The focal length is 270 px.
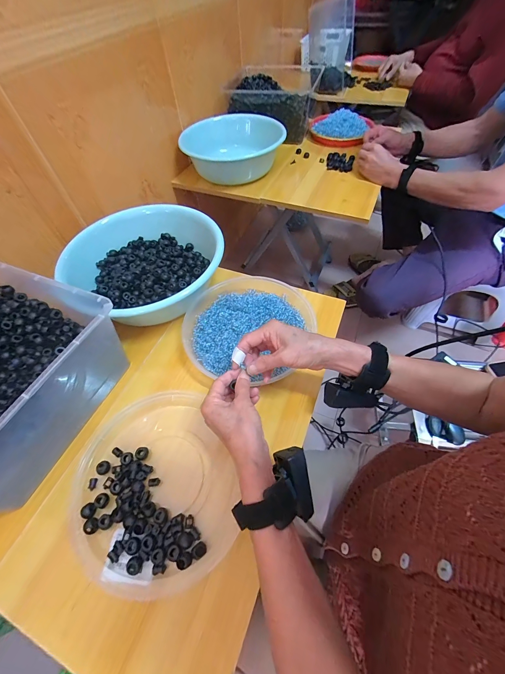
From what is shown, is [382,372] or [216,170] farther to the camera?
[216,170]

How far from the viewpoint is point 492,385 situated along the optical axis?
1.007 feet

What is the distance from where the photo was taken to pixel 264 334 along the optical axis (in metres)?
0.352

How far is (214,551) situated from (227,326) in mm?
325

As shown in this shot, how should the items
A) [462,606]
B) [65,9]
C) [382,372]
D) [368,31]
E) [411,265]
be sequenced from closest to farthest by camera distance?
[462,606]
[382,372]
[65,9]
[411,265]
[368,31]

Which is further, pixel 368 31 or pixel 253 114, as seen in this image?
pixel 368 31

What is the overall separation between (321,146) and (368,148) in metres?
0.222

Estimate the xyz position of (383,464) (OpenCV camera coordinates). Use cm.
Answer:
(18.5, 18.1, 38.7)

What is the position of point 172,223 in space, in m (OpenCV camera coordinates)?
(-0.174, -0.245, 0.591)

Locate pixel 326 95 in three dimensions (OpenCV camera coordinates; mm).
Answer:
(297, -977, 1103)

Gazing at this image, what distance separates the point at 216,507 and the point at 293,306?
0.344m

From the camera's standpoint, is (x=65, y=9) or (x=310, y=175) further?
(x=310, y=175)

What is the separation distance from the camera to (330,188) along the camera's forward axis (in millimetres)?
823

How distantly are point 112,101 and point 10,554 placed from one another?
0.820m

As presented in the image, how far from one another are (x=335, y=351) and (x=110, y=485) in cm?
34.8

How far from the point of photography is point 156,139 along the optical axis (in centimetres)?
72.7

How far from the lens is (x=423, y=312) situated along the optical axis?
101.2 centimetres

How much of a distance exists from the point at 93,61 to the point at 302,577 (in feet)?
2.854

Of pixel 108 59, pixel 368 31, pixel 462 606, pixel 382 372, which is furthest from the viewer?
pixel 368 31

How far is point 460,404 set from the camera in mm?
317

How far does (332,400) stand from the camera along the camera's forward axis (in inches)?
14.73

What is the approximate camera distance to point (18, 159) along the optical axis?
0.472 m

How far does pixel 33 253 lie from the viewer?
527mm
